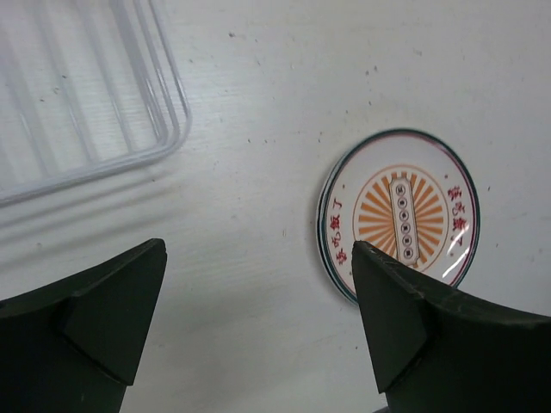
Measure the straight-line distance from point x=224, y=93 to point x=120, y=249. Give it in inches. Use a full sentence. distance from point x=224, y=93 to point x=120, y=249 is roughly 6.2 in
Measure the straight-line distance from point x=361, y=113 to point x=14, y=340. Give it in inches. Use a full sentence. distance from point x=361, y=113 to point x=14, y=340 is roughly 12.7 in
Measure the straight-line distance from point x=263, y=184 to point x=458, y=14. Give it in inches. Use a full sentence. distance from point x=263, y=184 to point x=458, y=14 is roughly 11.4 in
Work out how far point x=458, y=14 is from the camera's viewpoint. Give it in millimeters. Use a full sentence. Point x=458, y=14 appears at a camera distance of 363 mm.
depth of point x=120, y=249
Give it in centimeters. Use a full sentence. In this image, the depth of point x=120, y=249 is roughly 27.0 cm.
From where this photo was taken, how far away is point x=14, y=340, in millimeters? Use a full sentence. Relative to the camera, point x=14, y=340 sits at a depth of 64 mm.
